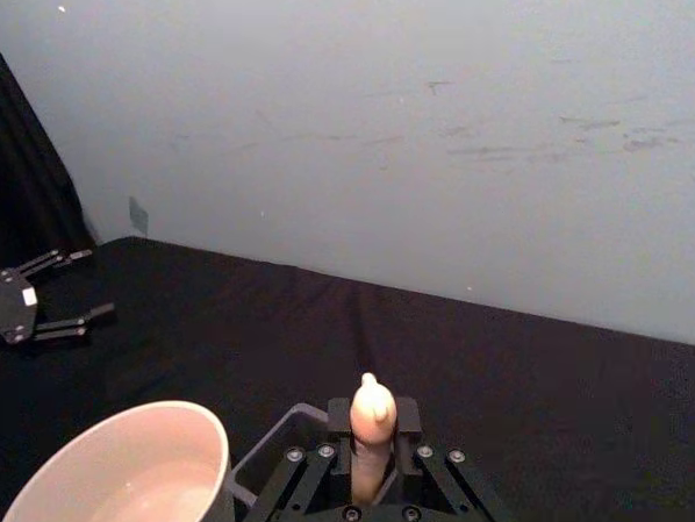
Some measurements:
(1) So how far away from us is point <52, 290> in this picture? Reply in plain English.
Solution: Estimated at 28.7 inches.
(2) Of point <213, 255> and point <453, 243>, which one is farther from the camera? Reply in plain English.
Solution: Point <213, 255>.
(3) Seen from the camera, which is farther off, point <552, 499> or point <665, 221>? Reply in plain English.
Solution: It's point <665, 221>.
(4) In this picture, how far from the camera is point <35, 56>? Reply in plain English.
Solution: Somewhere near 29.7 inches.
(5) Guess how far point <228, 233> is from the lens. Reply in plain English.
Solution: Roughly 27.1 inches.
